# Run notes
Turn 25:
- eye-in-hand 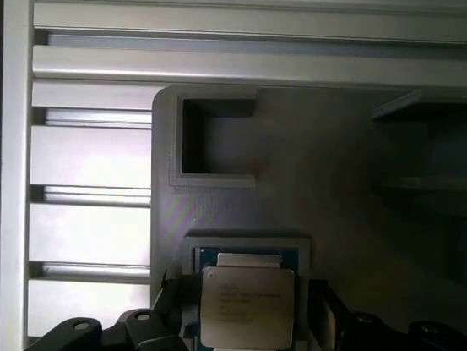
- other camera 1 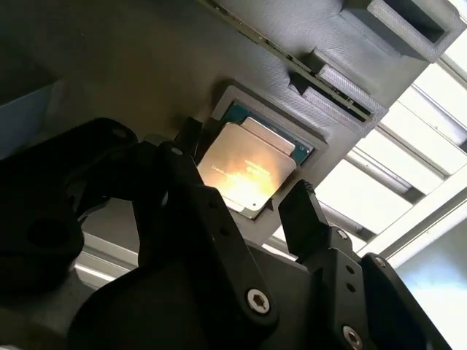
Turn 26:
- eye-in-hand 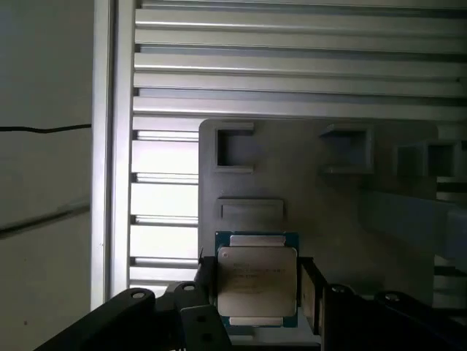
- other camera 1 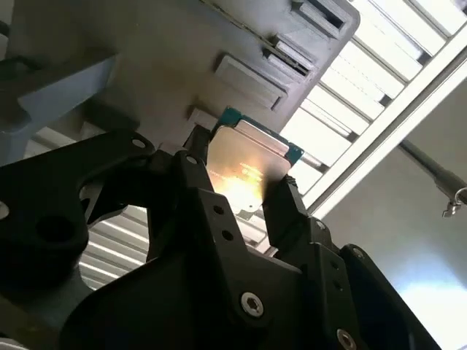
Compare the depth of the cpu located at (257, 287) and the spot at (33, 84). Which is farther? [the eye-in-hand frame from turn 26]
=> The spot at (33, 84)
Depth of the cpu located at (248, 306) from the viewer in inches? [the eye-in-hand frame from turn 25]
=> 5.8 inches
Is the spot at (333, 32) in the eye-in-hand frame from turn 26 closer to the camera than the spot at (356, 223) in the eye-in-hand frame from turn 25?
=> No
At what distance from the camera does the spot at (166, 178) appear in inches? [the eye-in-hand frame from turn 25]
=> 6.3 inches
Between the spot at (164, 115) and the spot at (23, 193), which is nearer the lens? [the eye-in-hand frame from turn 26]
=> The spot at (164, 115)
